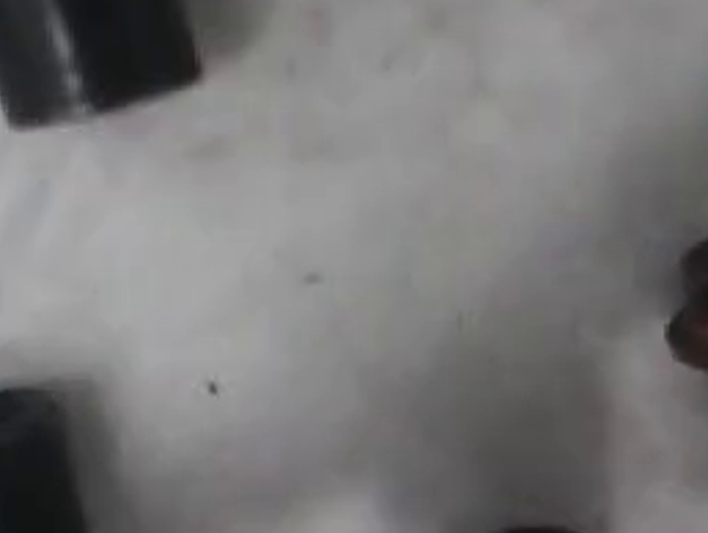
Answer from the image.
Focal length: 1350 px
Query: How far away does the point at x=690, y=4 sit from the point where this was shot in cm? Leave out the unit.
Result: 13.1
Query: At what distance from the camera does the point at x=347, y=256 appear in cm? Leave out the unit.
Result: 13.2
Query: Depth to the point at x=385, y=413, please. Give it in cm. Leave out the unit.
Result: 13.5
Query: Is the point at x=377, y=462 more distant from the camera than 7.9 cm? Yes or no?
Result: Yes.
